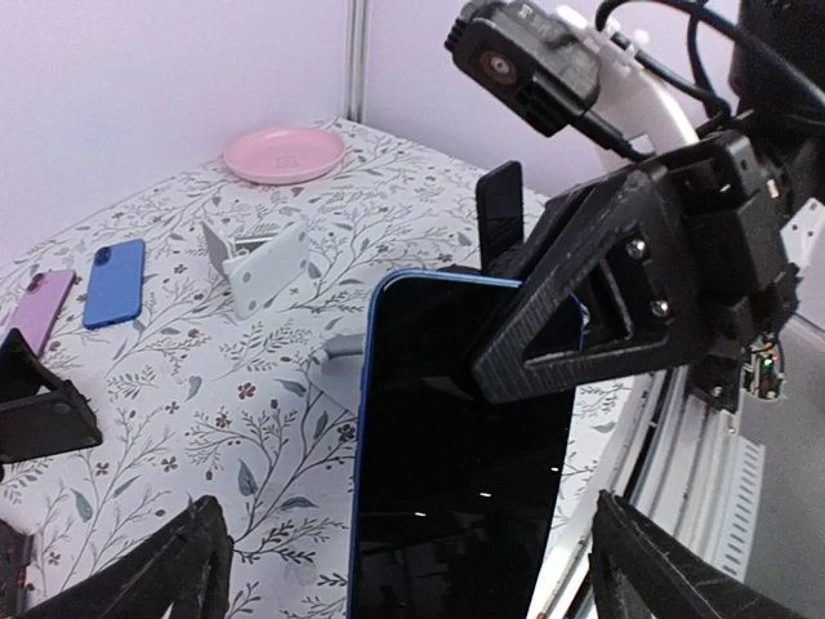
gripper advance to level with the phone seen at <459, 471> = 4 centimeters.
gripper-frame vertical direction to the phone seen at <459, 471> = Down.
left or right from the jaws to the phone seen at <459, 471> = Right.
